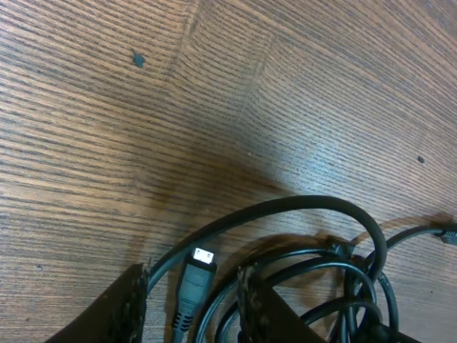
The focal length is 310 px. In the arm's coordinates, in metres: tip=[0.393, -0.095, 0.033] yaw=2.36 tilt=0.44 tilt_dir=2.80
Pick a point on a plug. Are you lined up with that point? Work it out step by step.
Plug: pixel (199, 271)
Going straight down, the gripper lands at: (153, 223)
Gap right in the picture: about 0.018 m
Gap up in the picture: about -0.023 m
Picture right, in the arm's axes = (cos(yaw), sin(yaw)) = (cos(2.36), sin(2.36)) = (-0.710, 0.704)
Picture up, in the arm's axes = (-sin(yaw), cos(yaw)) = (-0.704, -0.710)
Move = gap right * picture right + gap up * picture up = 0.018 * (-0.710, 0.704) + (-0.023) * (-0.704, -0.710) = (0.003, 0.029) m
Goal = tip + move = (0.393, -0.095) + (0.003, 0.029) = (0.396, -0.066) m
Length of the move = sqrt(0.003^2 + 0.029^2) = 0.029 m
Lined up (within 0.02 m)? 0.029 >= 0.02, so no
